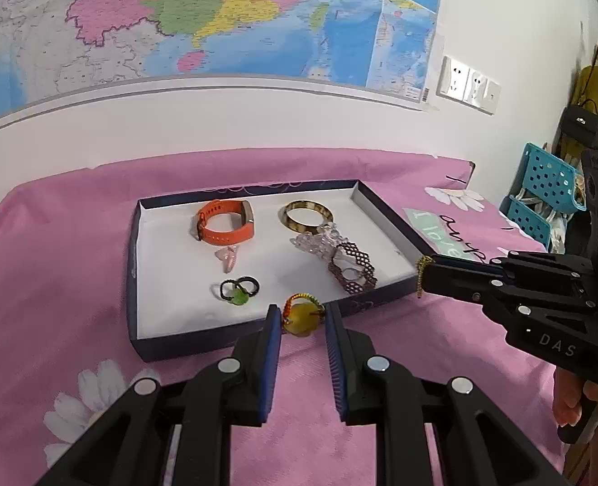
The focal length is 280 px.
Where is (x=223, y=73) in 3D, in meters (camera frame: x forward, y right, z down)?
(0.315, -0.102, -0.228)

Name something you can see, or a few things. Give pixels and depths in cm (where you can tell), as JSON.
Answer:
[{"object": "dark woven bracelet", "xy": [354, 263]}, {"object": "pink charm", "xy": [227, 259], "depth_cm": 26.4}, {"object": "blue crate", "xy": [539, 193]}, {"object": "tortoise bangle", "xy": [306, 216]}, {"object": "pink flowered cloth", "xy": [37, 275]}, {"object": "map", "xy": [191, 12], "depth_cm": 24.0}]

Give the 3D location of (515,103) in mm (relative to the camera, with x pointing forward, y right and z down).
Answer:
(555, 636, -409)

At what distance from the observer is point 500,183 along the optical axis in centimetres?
76.0

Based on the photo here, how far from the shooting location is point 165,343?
0.539ft

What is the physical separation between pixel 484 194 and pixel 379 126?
1.765 feet

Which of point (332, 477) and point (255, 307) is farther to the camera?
point (255, 307)

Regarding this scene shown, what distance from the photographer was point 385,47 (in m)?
0.363

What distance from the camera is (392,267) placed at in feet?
0.976

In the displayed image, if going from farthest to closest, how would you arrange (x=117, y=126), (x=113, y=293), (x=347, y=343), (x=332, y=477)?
(x=117, y=126) → (x=113, y=293) → (x=332, y=477) → (x=347, y=343)

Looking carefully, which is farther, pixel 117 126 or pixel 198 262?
pixel 117 126

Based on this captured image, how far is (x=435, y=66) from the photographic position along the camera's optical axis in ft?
1.355

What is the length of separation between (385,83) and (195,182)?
35.4 cm

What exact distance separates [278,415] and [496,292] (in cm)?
15.3

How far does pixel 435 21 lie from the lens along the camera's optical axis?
347 millimetres

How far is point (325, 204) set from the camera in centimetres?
37.5

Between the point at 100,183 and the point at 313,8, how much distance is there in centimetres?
38.7

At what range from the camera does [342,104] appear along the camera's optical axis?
410 mm
